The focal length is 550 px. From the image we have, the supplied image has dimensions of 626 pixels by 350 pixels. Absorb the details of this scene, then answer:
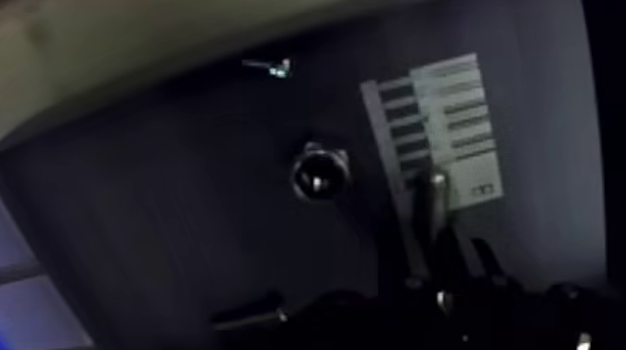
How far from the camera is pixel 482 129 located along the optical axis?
162 millimetres

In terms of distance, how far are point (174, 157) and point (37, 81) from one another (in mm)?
57

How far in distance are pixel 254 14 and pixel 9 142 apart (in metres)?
0.087

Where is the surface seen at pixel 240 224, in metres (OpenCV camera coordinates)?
(-0.025, 0.017, 0.182)

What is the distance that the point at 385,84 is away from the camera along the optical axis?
0.516ft

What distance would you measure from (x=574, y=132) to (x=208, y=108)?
11.6cm

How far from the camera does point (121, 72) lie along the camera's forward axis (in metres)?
0.166

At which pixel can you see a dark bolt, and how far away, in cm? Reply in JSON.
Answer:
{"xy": [435, 194], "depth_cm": 16.7}

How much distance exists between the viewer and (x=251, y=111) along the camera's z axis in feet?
0.537

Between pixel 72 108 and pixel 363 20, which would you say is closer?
pixel 363 20

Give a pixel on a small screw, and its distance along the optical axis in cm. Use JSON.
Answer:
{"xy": [266, 63], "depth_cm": 15.1}

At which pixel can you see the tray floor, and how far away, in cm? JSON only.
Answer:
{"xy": [163, 220], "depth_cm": 18.3}

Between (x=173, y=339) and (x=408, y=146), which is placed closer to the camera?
(x=408, y=146)

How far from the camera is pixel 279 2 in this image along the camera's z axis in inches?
6.08

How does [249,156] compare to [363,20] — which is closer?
[363,20]

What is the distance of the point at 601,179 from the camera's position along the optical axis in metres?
0.168

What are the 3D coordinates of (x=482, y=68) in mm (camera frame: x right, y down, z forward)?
(50, -32, 153)

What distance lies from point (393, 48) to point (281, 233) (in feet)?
0.235

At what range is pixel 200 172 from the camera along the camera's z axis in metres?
0.174

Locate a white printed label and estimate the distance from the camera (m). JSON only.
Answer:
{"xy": [446, 114], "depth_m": 0.160}

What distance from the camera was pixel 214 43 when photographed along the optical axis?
0.159m
